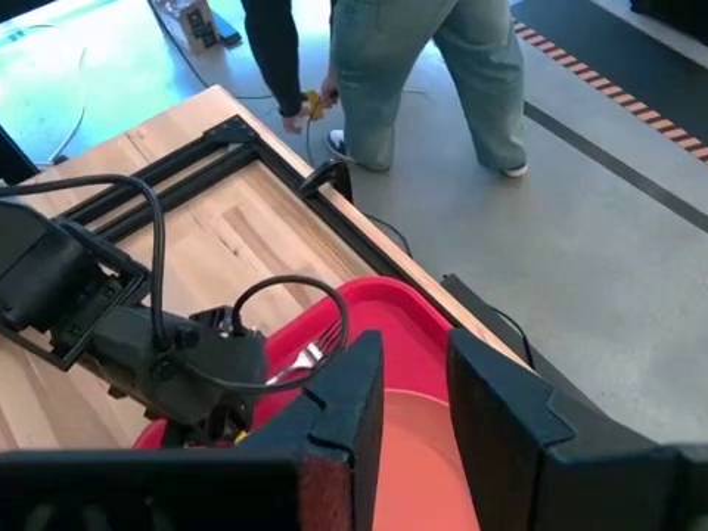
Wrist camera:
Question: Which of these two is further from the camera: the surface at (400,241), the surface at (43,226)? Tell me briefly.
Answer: The surface at (400,241) is further away.

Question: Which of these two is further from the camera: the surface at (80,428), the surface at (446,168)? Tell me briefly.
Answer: The surface at (446,168) is further away.

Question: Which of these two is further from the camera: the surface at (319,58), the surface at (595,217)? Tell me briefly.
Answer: The surface at (319,58) is further away.

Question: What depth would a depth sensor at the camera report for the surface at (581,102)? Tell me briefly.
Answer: It's roughly 204 centimeters from the lens.

